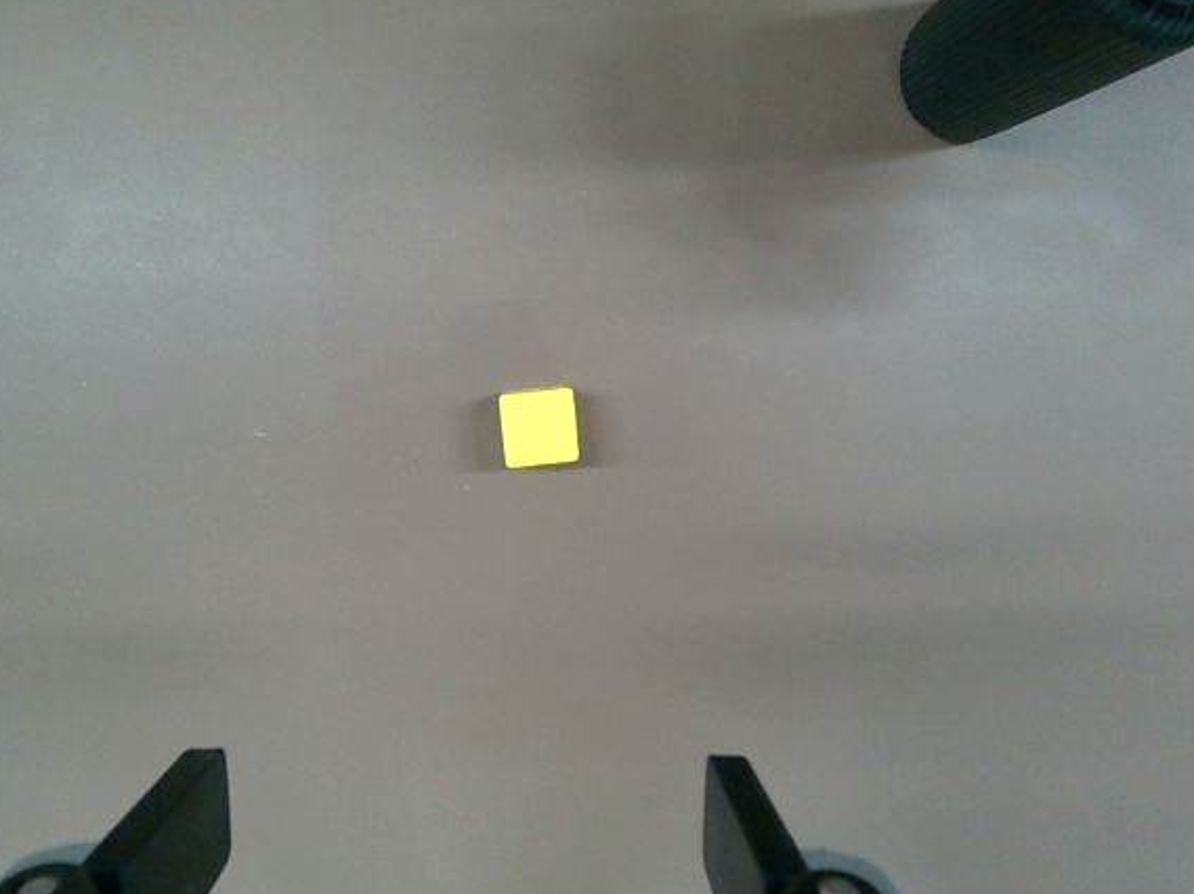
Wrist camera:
Q1. A tool is carried from the yellow block located at x=538, y=418 straight over to the black cylinder located at x=1010, y=47. Does it head left or right in the picture?
A1. right

Q2. Sweeping sideways from the photo's centre, which direction gets you to the edge without ever passing the black cylinder located at x=1010, y=47, right or left?
A2. left

Q3. In a top-to-bottom list of what's in the photo, would the yellow block located at x=538, y=418 be placed ahead of the black cylinder located at x=1010, y=47?
A3. no

